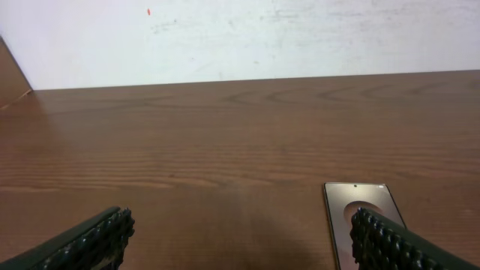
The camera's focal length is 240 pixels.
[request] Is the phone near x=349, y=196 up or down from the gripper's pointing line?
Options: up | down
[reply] down
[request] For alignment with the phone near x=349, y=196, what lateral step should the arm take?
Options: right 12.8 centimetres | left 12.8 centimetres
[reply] right 12.8 centimetres
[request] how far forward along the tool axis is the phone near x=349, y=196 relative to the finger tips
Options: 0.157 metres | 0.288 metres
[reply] 0.157 metres
